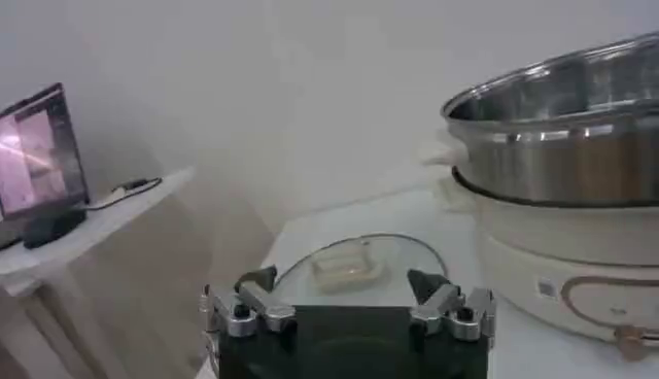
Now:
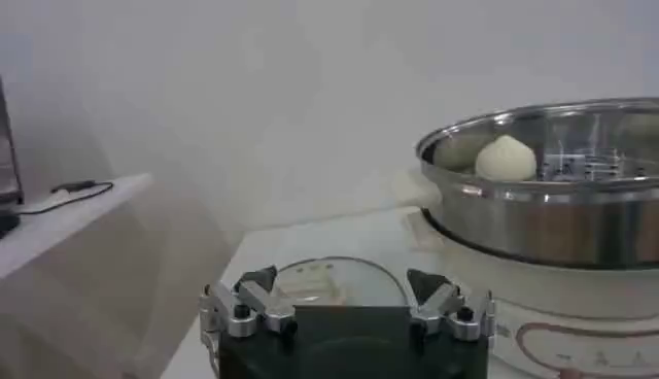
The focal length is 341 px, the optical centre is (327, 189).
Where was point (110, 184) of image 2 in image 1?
[159, 180]
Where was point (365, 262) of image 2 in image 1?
[402, 236]
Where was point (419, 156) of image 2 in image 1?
[445, 115]
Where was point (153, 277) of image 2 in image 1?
[204, 267]
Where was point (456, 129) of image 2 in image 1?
[486, 88]
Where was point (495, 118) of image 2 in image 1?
[528, 73]
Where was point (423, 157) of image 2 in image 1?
[450, 115]
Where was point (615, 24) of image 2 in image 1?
out of view
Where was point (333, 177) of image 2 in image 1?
[366, 157]
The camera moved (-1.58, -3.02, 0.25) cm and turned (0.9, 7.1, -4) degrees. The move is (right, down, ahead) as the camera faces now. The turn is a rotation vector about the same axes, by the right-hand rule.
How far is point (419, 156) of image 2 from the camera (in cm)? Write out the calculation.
Same point in image 1: (445, 115)
Lens distortion: small
Corrected for the turn = (445, 115) rotated by (-0.9, -7.1, 4) degrees = (404, 130)
Disparity in y = 130 - 156 = -26 px
Pixels from centre = 130 - 189 = -59 px
Depth = (focal length * move down - pixels from centre * move ahead) / disparity = (341 * (-3.02) - (-59) * 0.25) / (-26) = (-1029.82 - (-14.75)) / (-26) = -1015.07 / (-26) = 39.0 cm
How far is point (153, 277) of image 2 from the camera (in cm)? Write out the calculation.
Same point in image 1: (204, 267)
Lens distortion: small
Corrected for the turn = (204, 267) rotated by (-0.9, -7.1, 4) degrees = (147, 266)
Disparity in y = 266 - 277 = -11 px
Pixels from centre = 266 - 189 = 77 px
Depth = (focal length * move down - pixels from centre * move ahead) / disparity = (341 * (-3.02) - 77 * 0.25) / (-11) = (-1029.82 - 19.25) / (-11) = -1049.07 / (-11) = 95.4 cm
